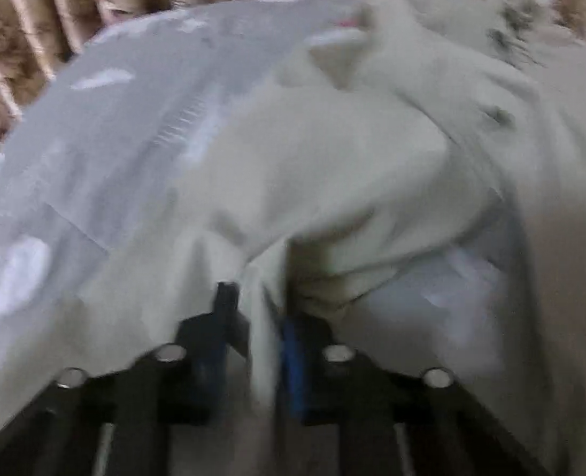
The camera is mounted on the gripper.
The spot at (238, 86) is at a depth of 22.8 cm.
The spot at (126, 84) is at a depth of 24.4 cm.
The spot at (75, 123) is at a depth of 21.6 cm.
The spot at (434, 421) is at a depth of 6.1 cm.
